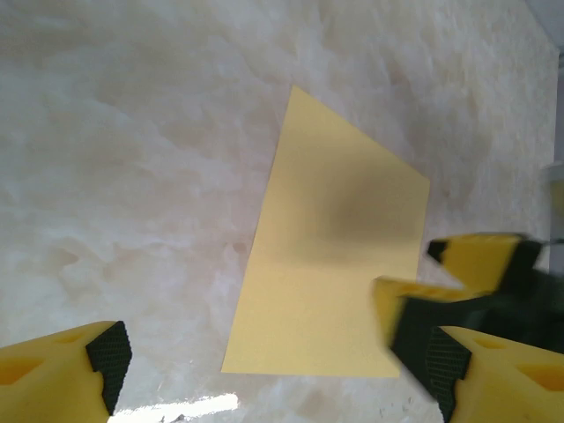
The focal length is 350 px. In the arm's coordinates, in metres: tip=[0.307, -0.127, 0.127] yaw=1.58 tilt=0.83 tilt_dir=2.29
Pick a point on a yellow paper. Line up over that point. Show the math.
Yellow paper: pixel (341, 220)
Going straight down, the gripper lands at: (141, 286)
Offset right in the picture: about 0.153 m
Offset up in the picture: about 0.039 m
Picture right, in the arm's axes = (cos(yaw), sin(yaw)) = (cos(1.58), sin(1.58)) = (-0.009, 1.000)
Picture up, in the arm's axes = (-sin(yaw), cos(yaw)) = (-1.000, -0.009)
Move = offset right * picture right + offset up * picture up = 0.153 * (-0.009, 1.000) + 0.039 * (-1.000, -0.009) = (-0.040, 0.153) m
New position = tip + move = (0.307, -0.127) + (-0.040, 0.153) = (0.267, 0.026) m
Length of the move = sqrt((-0.040)^2 + 0.153^2) = 0.158 m
Lined up already (within 0.02 m)? 0.158 >= 0.02, so no
